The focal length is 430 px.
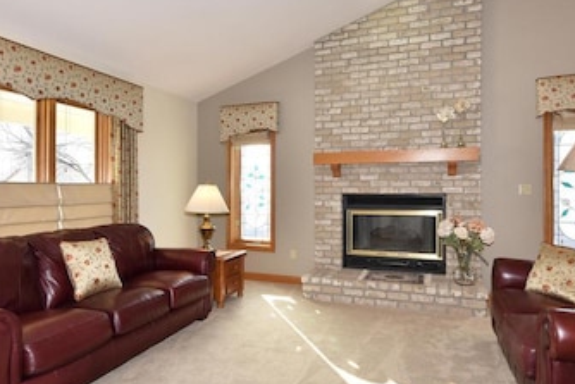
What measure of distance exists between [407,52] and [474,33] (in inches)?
28.8

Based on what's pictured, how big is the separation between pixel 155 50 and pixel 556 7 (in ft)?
13.7

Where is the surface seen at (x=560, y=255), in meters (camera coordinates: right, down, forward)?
(2.01, 0.46, 3.17)

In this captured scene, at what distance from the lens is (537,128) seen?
449cm

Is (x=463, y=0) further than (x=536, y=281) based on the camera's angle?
Yes

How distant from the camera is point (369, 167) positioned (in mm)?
5157

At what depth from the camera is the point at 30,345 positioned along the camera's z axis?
2223 millimetres

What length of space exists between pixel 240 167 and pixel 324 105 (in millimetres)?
1425

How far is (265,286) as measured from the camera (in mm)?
5334

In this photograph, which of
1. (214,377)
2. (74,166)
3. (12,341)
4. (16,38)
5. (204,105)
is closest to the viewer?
(12,341)

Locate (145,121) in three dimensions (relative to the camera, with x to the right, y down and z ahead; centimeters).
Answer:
(-166, -83, 498)

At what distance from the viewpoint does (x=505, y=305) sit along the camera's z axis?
117 inches

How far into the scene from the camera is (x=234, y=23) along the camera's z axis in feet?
13.9

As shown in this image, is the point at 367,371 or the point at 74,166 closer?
the point at 367,371

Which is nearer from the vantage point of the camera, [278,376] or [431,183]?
[278,376]

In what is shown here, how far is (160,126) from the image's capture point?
5256 mm

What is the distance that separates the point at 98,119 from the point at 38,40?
109 centimetres

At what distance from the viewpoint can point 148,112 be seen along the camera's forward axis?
5.03m

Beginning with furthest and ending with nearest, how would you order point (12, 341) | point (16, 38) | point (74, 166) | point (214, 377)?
point (74, 166) → point (16, 38) → point (214, 377) → point (12, 341)

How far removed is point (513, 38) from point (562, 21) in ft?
1.50

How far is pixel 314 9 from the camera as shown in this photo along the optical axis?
4503 mm

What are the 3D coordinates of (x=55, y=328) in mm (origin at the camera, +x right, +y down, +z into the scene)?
(-1285, 751, 2398)

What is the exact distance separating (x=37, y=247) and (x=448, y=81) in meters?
4.32
